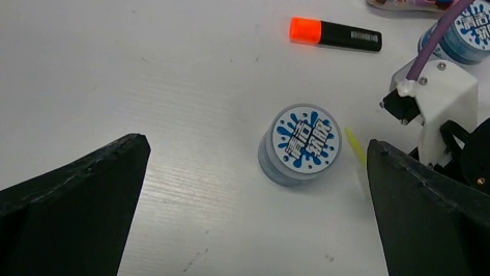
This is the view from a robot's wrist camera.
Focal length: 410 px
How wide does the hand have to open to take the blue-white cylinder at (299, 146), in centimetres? roughly 6.0 centimetres
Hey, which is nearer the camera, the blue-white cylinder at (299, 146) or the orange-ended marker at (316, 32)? the blue-white cylinder
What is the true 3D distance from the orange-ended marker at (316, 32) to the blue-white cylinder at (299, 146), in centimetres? roughly 15.0 centimetres
